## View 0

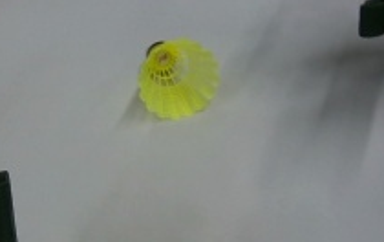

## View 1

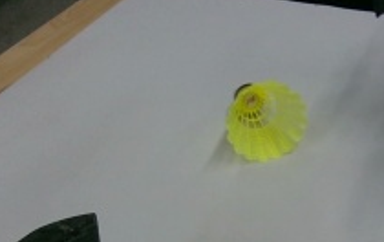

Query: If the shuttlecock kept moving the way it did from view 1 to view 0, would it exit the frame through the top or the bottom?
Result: The top.
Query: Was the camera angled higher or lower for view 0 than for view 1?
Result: Lower.
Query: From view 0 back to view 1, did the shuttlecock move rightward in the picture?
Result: Yes.
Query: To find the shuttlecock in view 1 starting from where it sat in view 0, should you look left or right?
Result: Right.
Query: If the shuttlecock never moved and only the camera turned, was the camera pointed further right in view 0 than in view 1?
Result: Yes.
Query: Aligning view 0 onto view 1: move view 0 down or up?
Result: Down.
